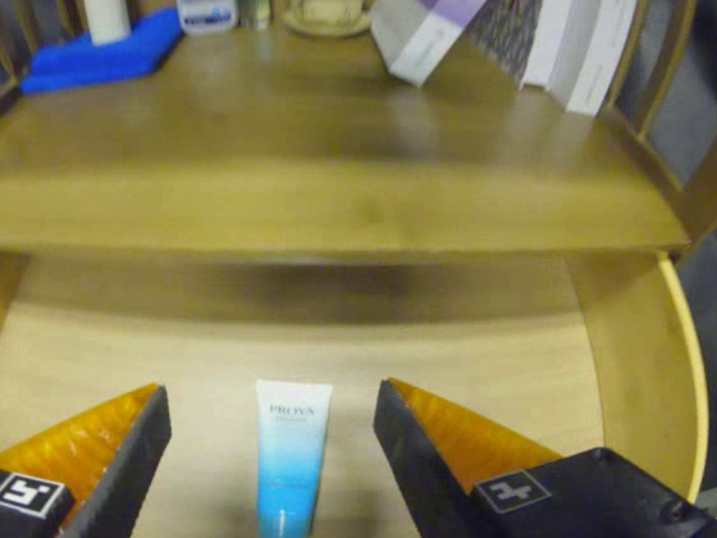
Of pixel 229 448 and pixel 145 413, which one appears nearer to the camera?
pixel 145 413

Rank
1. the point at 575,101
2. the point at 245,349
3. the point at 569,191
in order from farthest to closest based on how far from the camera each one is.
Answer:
1. the point at 575,101
2. the point at 245,349
3. the point at 569,191

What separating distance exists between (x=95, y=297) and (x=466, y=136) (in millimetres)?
295

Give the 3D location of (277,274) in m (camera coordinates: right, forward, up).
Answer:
(-0.058, 0.293, -0.005)

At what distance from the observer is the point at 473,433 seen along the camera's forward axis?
11.1 centimetres

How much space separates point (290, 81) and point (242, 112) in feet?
0.194

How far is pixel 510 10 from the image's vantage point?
11.07 inches

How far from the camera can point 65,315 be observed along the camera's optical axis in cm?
25.0

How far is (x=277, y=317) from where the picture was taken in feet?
0.899

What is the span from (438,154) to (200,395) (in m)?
0.223

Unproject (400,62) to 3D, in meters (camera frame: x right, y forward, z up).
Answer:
(0.038, 0.271, 0.174)

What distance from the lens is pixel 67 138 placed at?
21.8cm

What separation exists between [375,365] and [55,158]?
0.263 metres

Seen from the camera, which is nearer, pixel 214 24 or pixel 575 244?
pixel 575 244

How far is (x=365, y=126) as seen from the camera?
246mm

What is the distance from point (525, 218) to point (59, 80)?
0.383m

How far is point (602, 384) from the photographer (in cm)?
25.8

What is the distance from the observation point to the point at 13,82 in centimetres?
23.4

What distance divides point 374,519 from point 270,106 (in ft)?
1.019

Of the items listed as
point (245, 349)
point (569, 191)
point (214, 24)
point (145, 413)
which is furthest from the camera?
point (214, 24)

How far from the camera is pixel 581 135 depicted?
0.891 ft

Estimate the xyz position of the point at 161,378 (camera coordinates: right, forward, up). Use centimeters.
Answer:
(-12.3, 23.8, -8.5)
